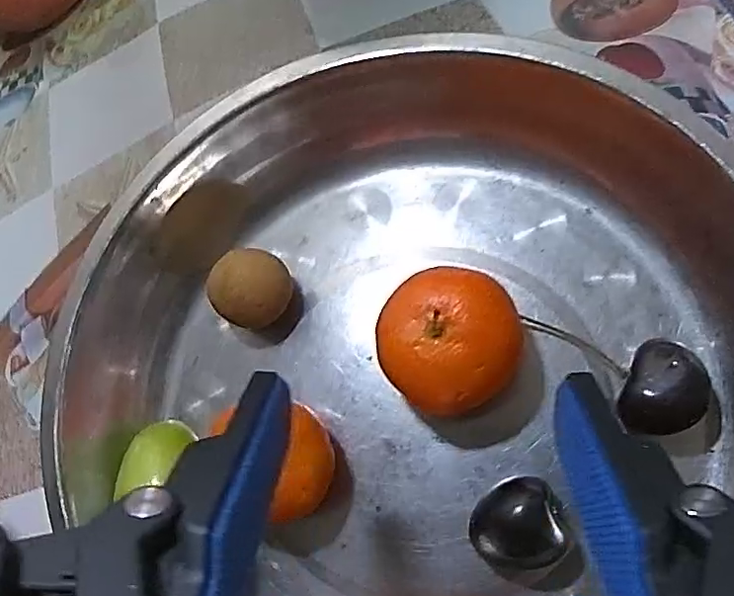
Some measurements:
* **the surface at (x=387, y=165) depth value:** 7.9in
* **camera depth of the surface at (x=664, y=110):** 6.0in
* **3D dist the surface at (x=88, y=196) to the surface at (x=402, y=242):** 5.4in
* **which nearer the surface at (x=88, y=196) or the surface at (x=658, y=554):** the surface at (x=658, y=554)
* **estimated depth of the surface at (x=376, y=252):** 7.8in
